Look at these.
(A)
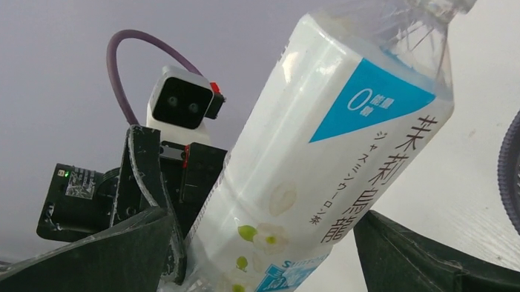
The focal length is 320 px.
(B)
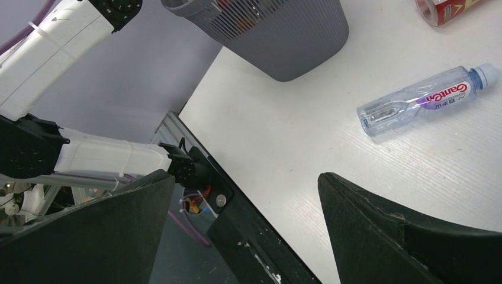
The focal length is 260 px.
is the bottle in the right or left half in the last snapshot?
Right.
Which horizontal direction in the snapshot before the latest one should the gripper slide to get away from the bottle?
Left.
